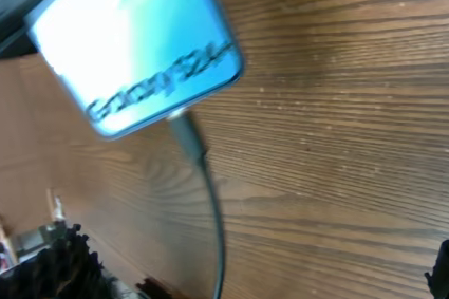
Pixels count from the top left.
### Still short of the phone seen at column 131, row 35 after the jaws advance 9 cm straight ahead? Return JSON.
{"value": false}

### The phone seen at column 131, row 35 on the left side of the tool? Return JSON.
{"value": true}

